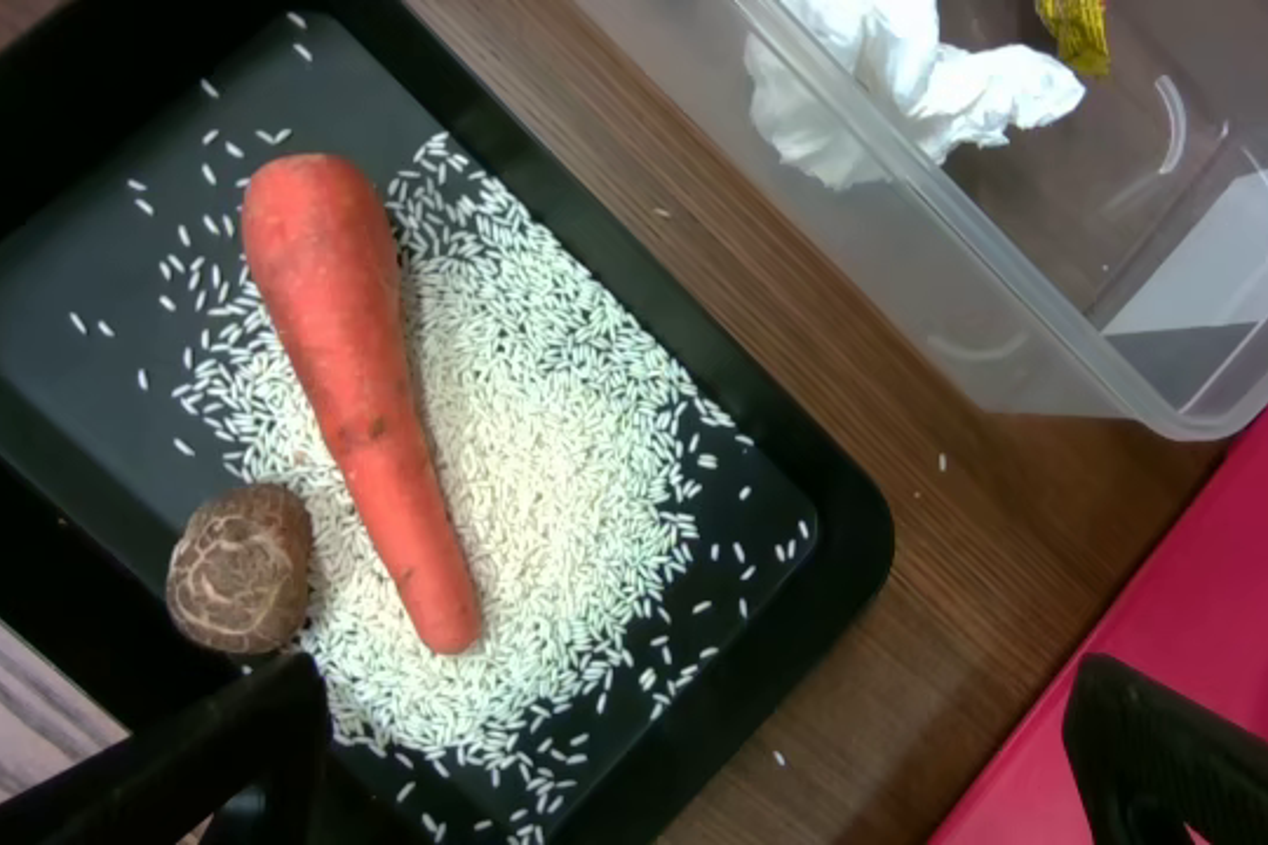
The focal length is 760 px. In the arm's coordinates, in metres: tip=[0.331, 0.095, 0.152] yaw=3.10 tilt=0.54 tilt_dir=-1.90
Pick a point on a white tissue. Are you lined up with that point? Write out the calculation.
White tissue: pixel (949, 92)
Where the gripper would land: (619, 553)
Error right in the image ≈ 0.097 m
Error up in the image ≈ 0.147 m
Image right, in the arm's axes = (cos(yaw), sin(yaw)) = (cos(3.10), sin(3.10)) = (-0.999, 0.042)
Image up, in the arm's axes = (-sin(yaw), cos(yaw)) = (-0.042, -0.999)
Move = error right * image right + error up * image up = 0.097 * (-0.999, 0.042) + 0.147 * (-0.042, -0.999) = (-0.103, -0.143) m
New position = tip + move = (0.331, 0.095) + (-0.103, -0.143) = (0.228, -0.048) m
Distance to move = sqrt((-0.103)^2 + (-0.143)^2) = 0.176 m
Lined up (within 0.02 m)? 0.176 >= 0.02, so no
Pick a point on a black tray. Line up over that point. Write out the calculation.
Black tray: pixel (78, 106)
Where the gripper would land: (619, 553)
Error right in the image ≈ -0.160 m
Error up in the image ≈ 0.130 m
Image right, in the arm's axes = (cos(yaw), sin(yaw)) = (cos(3.10), sin(3.10)) = (-0.999, 0.042)
Image up, in the arm's axes = (-sin(yaw), cos(yaw)) = (-0.042, -0.999)
Move = error right * image right + error up * image up = -0.160 * (-0.999, 0.042) + 0.130 * (-0.042, -0.999) = (0.154, -0.137) m
New position = tip + move = (0.331, 0.095) + (0.154, -0.137) = (0.485, -0.042) m
Distance to move = sqrt(0.154^2 + (-0.137)^2) = 0.206 m
Already lined up (within 0.02 m)? 0.206 >= 0.02, so no
